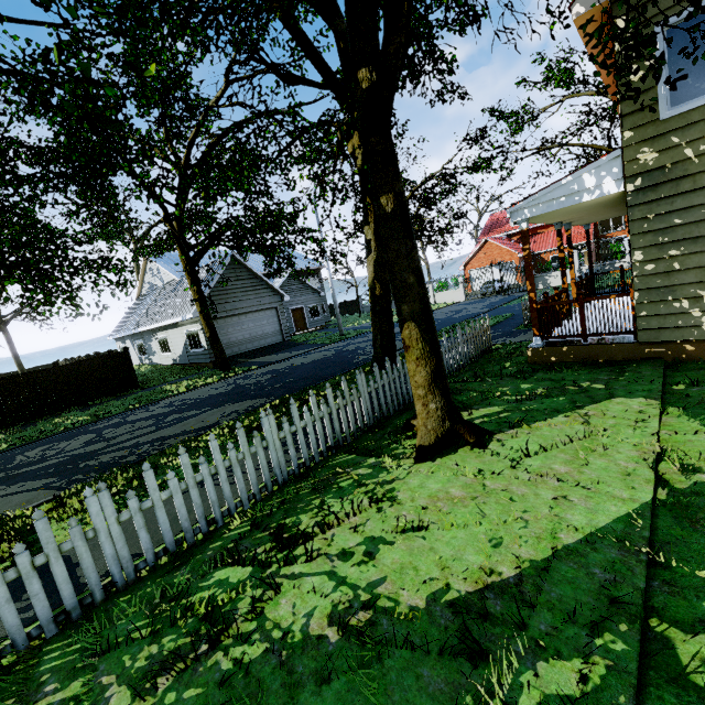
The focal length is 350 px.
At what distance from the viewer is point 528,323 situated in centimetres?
1329

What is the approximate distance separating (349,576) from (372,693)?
937 millimetres

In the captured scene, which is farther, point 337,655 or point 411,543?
point 411,543

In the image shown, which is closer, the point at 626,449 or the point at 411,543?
the point at 411,543

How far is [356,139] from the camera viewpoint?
36.0 ft

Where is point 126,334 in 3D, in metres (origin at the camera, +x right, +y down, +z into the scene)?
(-18.25, -1.47, 28.42)

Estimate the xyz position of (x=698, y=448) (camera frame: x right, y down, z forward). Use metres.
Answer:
(3.56, 0.99, 3.62)

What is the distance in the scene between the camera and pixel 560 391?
19.9 ft

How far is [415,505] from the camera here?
3.78 metres

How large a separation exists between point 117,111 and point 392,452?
12230 mm

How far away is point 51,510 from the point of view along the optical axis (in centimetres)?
598

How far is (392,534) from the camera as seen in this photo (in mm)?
3395

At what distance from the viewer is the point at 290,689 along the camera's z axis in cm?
220

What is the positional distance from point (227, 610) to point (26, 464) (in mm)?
9722

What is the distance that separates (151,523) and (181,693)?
112 inches

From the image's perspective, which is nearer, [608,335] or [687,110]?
[687,110]

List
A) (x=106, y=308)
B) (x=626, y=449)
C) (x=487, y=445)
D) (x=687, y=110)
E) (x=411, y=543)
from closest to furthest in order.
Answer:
(x=411, y=543)
(x=626, y=449)
(x=487, y=445)
(x=687, y=110)
(x=106, y=308)

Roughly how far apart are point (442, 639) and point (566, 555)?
1193mm

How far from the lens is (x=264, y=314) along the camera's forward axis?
23.7 meters

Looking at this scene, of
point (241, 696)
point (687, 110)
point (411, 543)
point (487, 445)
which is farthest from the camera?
point (687, 110)

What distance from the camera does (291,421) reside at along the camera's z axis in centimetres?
791

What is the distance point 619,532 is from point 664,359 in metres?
5.33

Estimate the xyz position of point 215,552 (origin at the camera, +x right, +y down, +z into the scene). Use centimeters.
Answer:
(-147, 214, 378)
